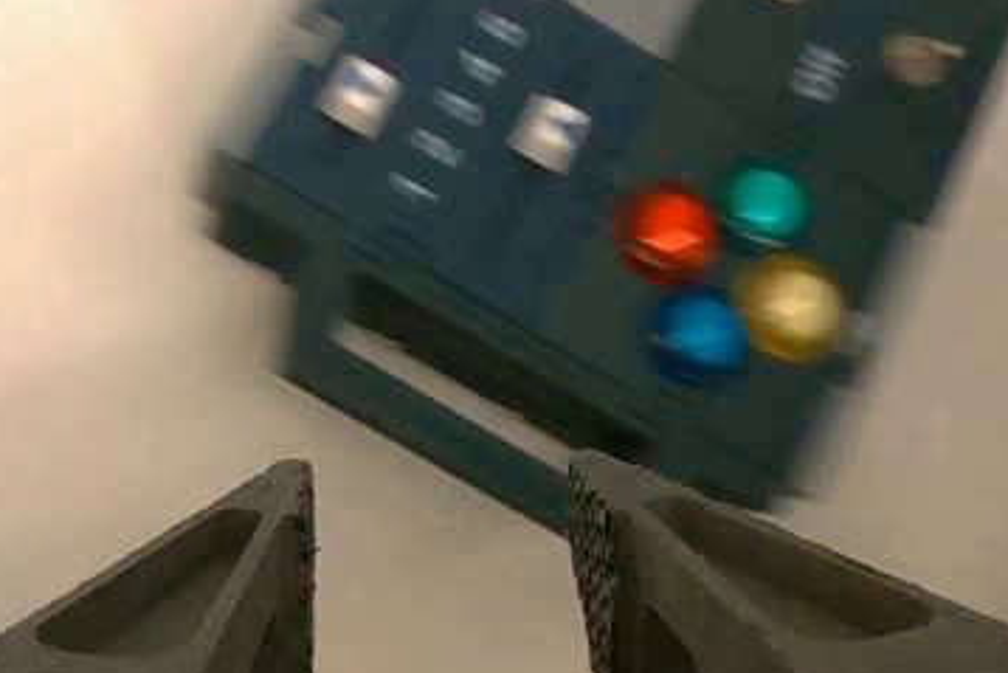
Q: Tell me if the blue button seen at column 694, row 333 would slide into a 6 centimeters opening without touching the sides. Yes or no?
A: yes
